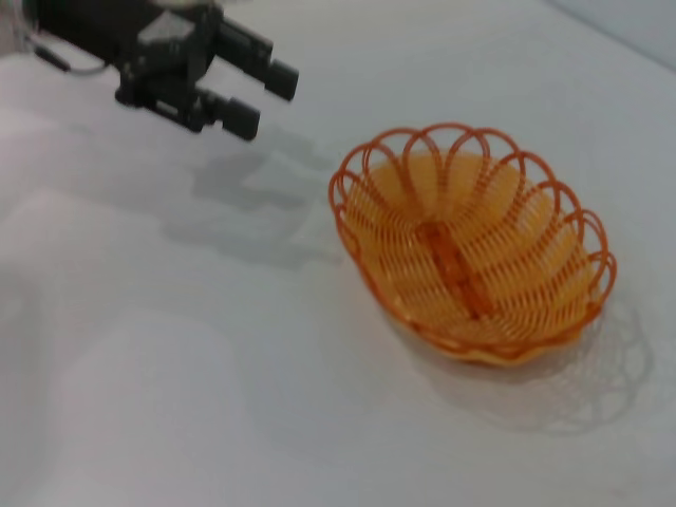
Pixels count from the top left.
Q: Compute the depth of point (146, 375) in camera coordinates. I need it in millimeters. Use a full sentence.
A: The distance from the camera to point (146, 375) is 329 millimeters.
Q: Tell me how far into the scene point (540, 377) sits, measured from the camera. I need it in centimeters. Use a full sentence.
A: Looking through the camera, point (540, 377) is about 30.9 centimeters away.
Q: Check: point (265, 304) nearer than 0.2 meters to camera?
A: no
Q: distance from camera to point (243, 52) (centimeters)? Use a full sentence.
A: Point (243, 52) is at a depth of 37.5 centimeters.
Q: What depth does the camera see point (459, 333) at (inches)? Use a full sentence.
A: Looking through the camera, point (459, 333) is about 13.0 inches away.
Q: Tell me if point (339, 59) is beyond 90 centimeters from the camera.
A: no
